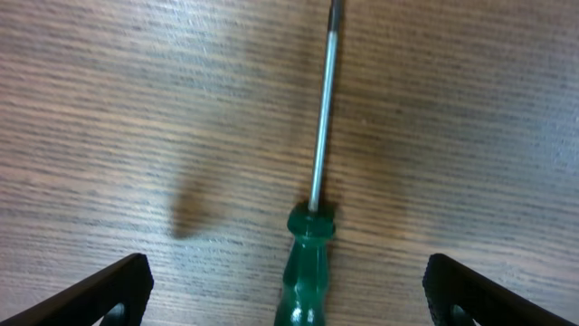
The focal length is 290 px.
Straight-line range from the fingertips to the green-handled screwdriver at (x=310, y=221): 0.7 inches.
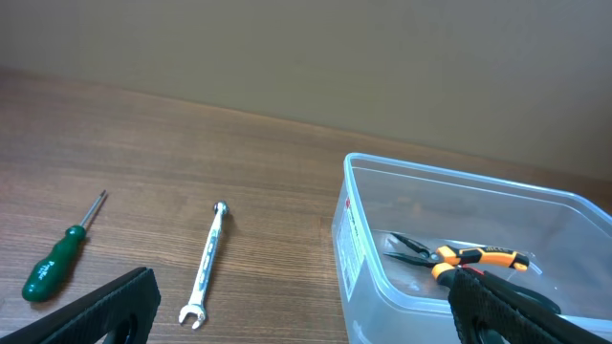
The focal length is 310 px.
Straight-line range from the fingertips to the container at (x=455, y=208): 13.1 inches.
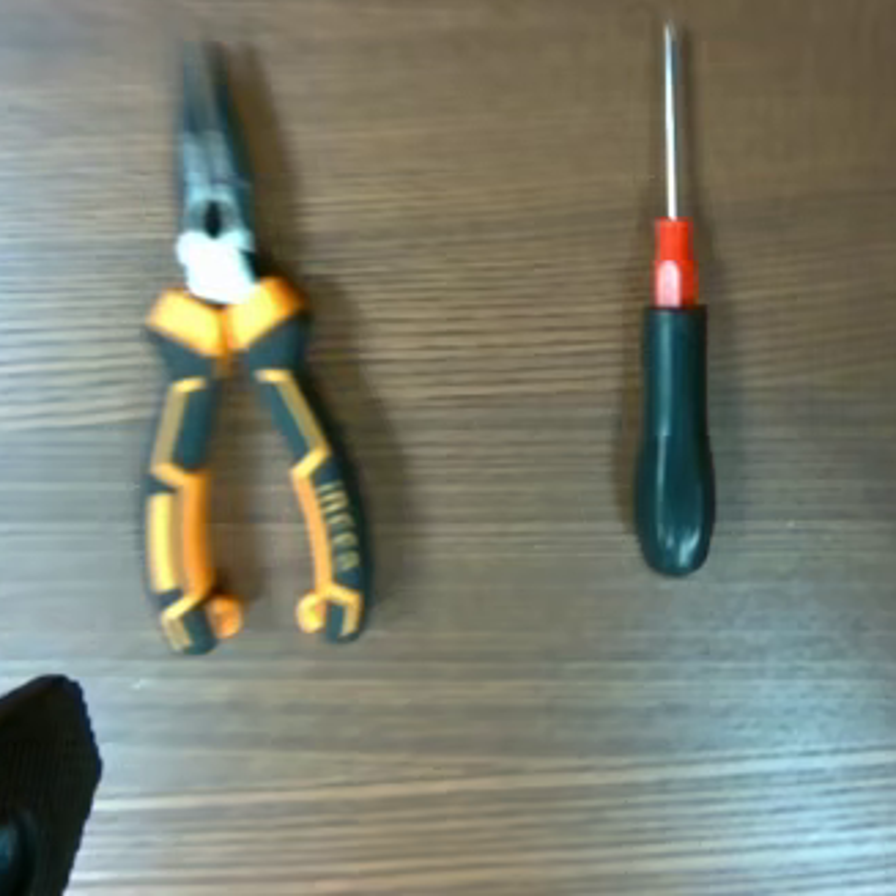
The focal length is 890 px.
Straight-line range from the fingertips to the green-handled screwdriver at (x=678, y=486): 6.2 inches.
